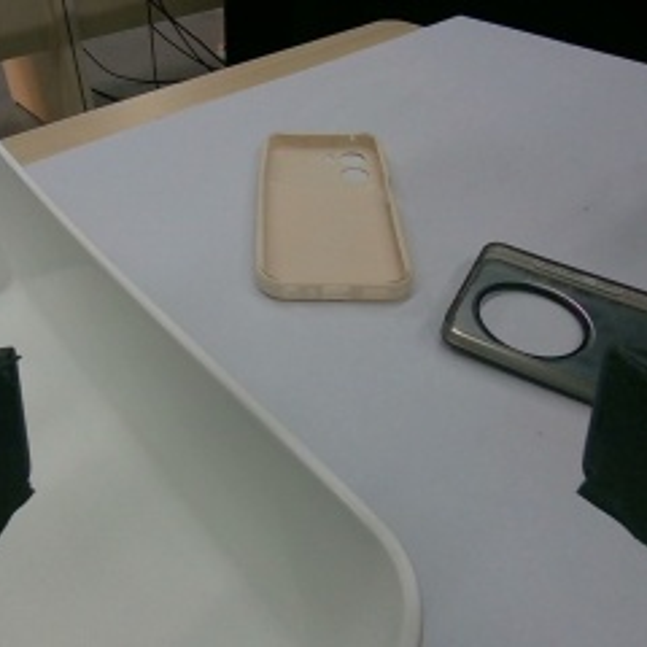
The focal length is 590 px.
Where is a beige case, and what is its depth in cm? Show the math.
Location: (332, 217)
Edge pixels: (257, 218), (397, 218)
Span in the image = 397 - 257 = 140 px
Actual span: about 8.5 cm
Distance from the camera = focal length * actual span / span in the image = 590 * 8.5 / 140 = 35.8 cm
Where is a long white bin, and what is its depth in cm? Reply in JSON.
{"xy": [227, 392], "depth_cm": 13.9}
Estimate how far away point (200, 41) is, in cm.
184.7
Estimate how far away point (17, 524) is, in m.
0.210
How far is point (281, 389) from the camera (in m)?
0.259
